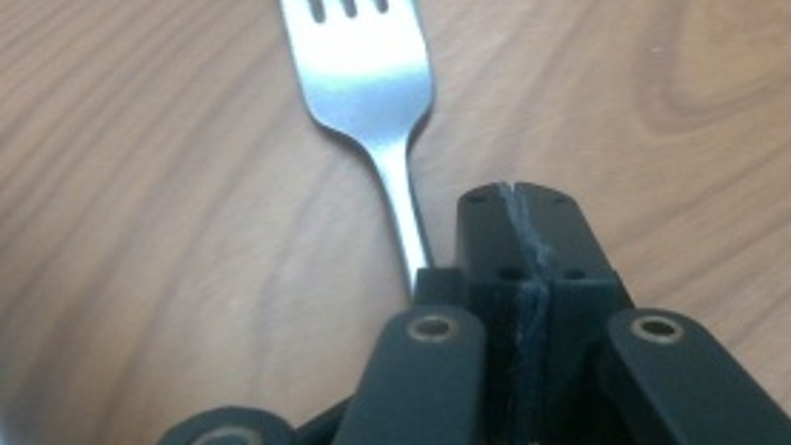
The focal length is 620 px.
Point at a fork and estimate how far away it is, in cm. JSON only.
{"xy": [366, 89], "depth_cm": 11.2}
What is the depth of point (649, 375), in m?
0.071
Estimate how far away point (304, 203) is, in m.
0.109
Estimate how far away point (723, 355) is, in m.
0.074
